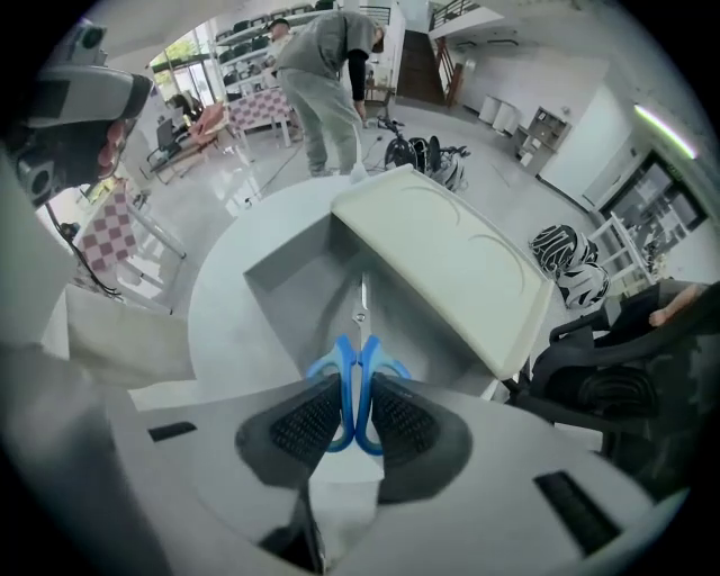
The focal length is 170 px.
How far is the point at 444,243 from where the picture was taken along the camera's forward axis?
15.5 centimetres

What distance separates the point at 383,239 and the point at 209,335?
25.3 centimetres

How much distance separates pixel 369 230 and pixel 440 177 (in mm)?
1490

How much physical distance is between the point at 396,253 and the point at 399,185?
110 mm

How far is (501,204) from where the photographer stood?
1.338 m

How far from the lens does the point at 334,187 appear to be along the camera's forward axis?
0.983 feet

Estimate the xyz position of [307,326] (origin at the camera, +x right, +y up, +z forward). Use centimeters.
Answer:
(-5.9, -4.0, 18.8)

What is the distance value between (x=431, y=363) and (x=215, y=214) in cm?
189.9

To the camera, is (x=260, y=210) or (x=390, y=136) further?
(x=390, y=136)

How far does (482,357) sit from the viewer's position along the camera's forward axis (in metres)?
0.115

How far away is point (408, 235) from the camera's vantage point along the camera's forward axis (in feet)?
0.520

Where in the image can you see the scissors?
(343, 361)

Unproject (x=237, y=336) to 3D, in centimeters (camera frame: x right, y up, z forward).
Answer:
(-15.3, -5.7, 18.4)

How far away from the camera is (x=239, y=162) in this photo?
5.157 feet

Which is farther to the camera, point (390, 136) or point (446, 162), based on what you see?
point (390, 136)

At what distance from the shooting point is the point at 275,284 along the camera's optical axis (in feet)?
0.662

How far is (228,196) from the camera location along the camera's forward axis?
1287mm

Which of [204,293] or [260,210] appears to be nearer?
[204,293]
